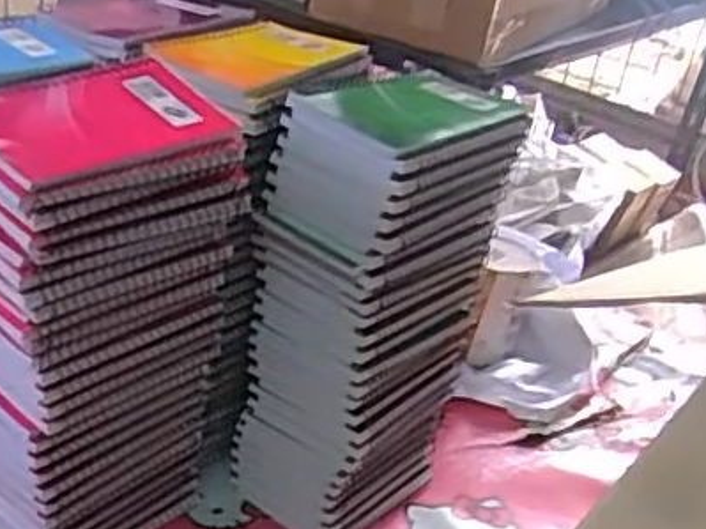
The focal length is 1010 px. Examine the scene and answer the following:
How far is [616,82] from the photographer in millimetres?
1951

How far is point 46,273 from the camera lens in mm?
489

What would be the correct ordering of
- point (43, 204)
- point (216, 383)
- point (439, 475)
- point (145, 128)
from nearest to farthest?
point (43, 204), point (145, 128), point (216, 383), point (439, 475)

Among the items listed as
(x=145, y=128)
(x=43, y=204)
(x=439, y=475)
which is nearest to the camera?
(x=43, y=204)

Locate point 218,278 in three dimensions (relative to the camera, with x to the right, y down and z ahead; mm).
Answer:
(-80, 8, 599)

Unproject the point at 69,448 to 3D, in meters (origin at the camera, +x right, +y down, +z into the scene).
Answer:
(-0.161, 0.104, 0.555)

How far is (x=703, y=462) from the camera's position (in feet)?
1.332

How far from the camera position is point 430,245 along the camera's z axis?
1.980 ft

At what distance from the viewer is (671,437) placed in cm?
41.3

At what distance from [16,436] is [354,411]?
0.207 meters

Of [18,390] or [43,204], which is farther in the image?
[18,390]

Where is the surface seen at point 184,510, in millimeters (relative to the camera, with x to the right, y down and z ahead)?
(-116, 170, 682)

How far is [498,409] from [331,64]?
33.3 centimetres

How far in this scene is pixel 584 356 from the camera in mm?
907

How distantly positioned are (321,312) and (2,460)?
209 mm

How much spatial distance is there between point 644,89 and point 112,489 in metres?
1.618

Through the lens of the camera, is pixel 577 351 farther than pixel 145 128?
Yes

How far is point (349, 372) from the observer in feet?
2.024

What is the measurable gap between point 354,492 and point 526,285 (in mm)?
304

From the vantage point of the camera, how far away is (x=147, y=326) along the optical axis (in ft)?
1.851

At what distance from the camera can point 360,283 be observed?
1.904 ft

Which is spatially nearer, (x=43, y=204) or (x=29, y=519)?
(x=43, y=204)

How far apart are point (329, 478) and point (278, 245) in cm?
15.6
